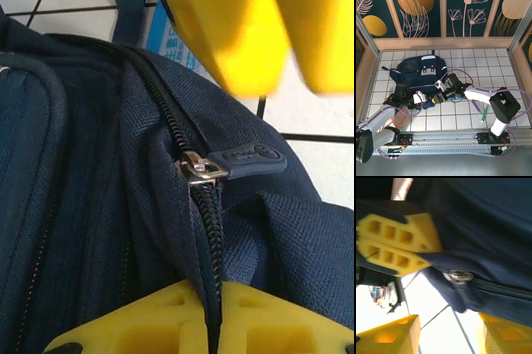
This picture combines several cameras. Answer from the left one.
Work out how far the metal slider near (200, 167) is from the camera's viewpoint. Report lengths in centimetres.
10.0 centimetres

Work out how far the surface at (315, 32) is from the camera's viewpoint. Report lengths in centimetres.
6.6 centimetres

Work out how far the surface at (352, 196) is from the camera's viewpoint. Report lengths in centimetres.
18.4 centimetres

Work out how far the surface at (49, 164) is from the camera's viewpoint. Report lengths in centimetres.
13.9 centimetres

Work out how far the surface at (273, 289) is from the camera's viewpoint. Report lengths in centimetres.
9.9 centimetres

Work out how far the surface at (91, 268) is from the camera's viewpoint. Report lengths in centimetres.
11.7 centimetres

